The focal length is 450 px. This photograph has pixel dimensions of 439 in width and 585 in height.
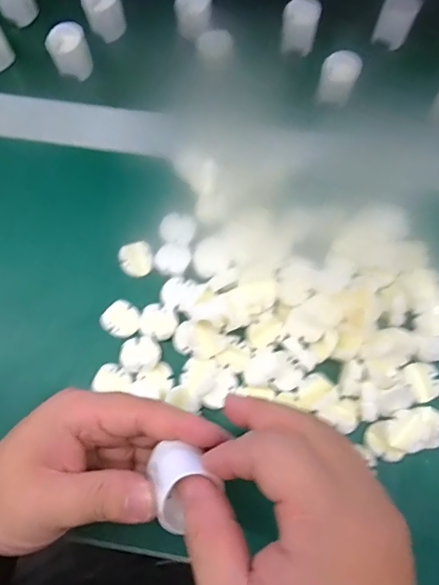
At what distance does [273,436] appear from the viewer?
0.592ft

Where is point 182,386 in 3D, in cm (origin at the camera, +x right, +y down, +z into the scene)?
(-2.6, 6.6, 32.0)

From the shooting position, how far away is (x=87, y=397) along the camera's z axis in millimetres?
228

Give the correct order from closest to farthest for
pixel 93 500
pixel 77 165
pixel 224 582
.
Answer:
pixel 224 582
pixel 93 500
pixel 77 165

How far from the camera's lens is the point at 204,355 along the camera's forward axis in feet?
1.07

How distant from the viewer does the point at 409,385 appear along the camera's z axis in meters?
0.32

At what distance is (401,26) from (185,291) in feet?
1.02

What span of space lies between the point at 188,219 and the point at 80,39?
194 mm

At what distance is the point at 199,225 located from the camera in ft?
1.18

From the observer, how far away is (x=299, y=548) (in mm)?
157

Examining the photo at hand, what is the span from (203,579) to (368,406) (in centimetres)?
17.0

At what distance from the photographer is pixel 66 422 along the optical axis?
224 millimetres

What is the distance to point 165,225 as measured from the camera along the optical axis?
358 mm

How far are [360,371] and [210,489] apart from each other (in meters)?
0.15

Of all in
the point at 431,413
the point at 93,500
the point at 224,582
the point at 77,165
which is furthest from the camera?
the point at 77,165

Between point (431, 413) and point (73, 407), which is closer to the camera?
point (73, 407)

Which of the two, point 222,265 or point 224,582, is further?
point 222,265

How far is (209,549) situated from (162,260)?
0.692ft

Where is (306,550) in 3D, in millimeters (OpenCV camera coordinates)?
(30, 89, 156)

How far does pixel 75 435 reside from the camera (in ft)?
0.74

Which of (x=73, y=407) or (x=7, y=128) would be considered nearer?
(x=73, y=407)

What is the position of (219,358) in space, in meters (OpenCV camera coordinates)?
(0.000, 0.048, 0.328)

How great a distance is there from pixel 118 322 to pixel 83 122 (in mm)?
222
